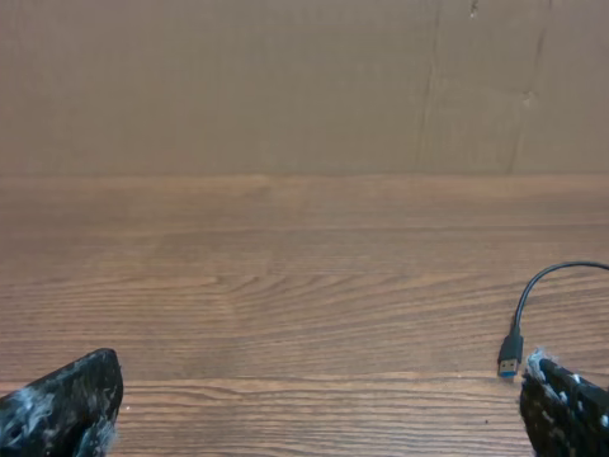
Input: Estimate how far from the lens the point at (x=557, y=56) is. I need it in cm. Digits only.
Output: 53.4
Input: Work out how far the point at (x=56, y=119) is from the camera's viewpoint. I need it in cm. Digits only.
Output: 59.5
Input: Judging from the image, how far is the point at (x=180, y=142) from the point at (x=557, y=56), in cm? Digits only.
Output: 53.6
